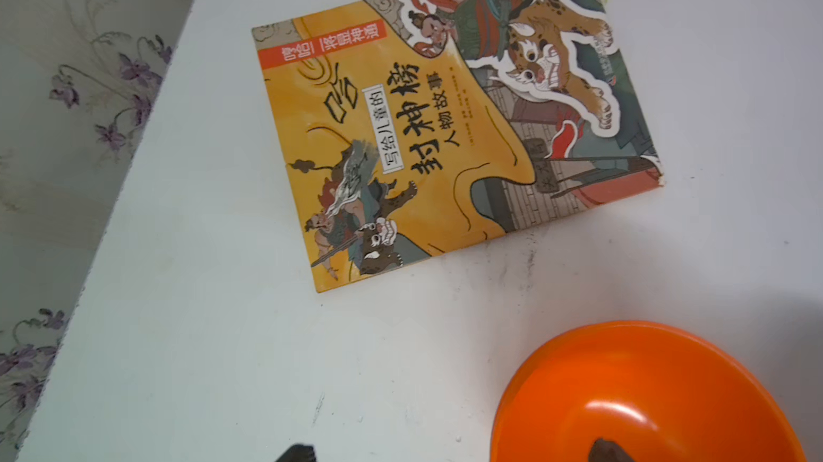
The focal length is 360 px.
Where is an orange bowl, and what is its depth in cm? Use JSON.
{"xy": [636, 384], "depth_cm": 16.9}
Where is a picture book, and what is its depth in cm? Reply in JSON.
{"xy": [459, 119], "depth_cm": 23.5}
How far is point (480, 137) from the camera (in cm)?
23.3
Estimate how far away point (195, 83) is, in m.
0.269
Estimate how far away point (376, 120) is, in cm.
23.7
